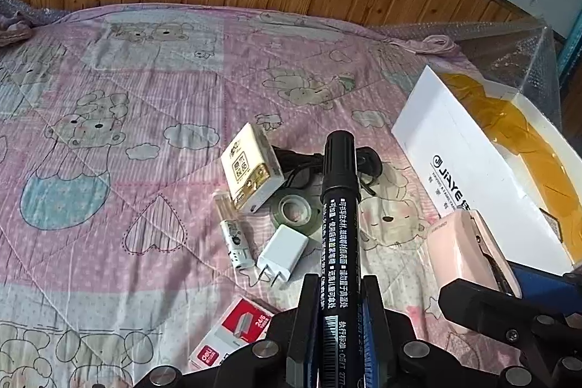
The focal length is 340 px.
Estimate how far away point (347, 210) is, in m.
0.126
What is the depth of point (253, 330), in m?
0.236
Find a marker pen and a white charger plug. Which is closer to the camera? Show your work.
Marker pen: pixel (338, 264), depth: about 11.0 cm
White charger plug: pixel (280, 256), depth: about 28.2 cm
Comparison: 11.0 < 28.2
Answer: marker pen
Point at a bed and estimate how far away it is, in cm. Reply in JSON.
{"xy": [67, 155], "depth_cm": 28.2}
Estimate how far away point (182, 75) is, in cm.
42.3
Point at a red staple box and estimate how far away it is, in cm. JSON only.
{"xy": [233, 333], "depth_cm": 23.0}
